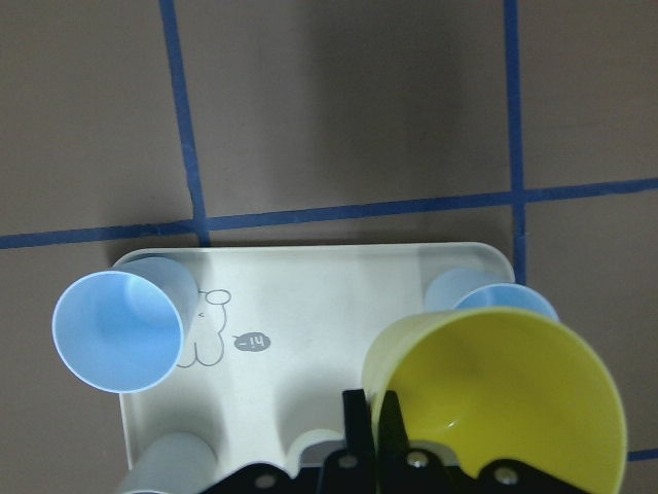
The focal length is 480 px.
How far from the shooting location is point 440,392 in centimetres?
21.5

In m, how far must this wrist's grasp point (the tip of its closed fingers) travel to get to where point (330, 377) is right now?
0.224

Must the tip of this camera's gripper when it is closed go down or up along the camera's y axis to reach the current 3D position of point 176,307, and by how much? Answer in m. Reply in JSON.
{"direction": "up", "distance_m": 0.024}

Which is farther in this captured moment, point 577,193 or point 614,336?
point 614,336

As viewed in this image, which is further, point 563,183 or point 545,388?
point 563,183

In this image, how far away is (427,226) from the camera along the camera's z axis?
1.189 feet

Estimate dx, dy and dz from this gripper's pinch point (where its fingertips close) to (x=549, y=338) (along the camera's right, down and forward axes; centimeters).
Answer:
(6.4, -2.6, 0.6)

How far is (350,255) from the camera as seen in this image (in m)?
0.360

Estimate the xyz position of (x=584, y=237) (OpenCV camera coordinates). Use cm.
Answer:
(19.6, -0.9, 37.0)

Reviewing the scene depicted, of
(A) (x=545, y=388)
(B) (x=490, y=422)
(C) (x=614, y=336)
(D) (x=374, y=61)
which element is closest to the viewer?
(A) (x=545, y=388)

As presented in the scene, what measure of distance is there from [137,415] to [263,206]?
0.639 ft

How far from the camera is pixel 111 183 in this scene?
1.130 feet

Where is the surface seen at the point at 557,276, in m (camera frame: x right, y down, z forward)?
(0.178, 0.022, 0.376)

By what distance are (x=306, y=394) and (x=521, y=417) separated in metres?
0.221

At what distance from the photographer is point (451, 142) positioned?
35.0 cm

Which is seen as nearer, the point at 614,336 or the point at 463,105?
the point at 463,105

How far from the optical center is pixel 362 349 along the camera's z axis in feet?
1.232

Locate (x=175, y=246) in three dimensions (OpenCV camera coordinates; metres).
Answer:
(-0.117, -0.002, 0.356)

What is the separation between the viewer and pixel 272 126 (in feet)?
1.121

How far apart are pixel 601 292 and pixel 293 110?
280 mm

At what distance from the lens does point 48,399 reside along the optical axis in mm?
377

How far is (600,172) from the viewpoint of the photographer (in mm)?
361

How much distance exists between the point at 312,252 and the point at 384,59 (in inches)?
5.81

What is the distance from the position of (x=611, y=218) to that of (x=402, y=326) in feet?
0.841

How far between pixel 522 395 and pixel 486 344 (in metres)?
0.024

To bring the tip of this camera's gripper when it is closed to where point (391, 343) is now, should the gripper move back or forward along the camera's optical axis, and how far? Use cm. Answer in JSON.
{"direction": "forward", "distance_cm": 2.3}

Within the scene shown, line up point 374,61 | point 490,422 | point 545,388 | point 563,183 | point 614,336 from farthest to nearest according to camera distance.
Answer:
point 614,336 → point 563,183 → point 374,61 → point 490,422 → point 545,388
